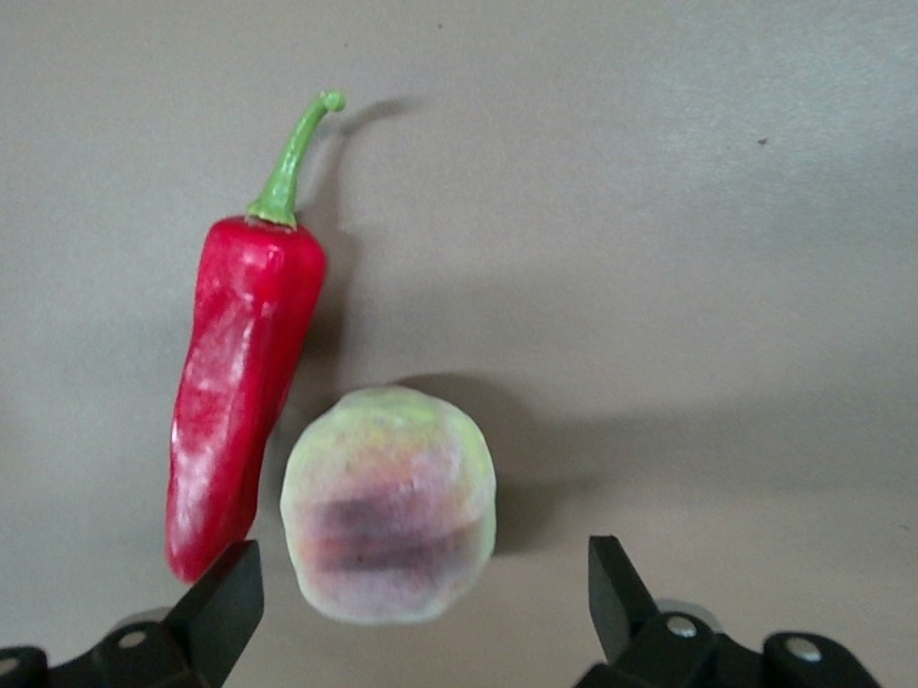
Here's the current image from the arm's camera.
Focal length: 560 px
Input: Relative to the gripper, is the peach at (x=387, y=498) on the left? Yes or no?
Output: yes
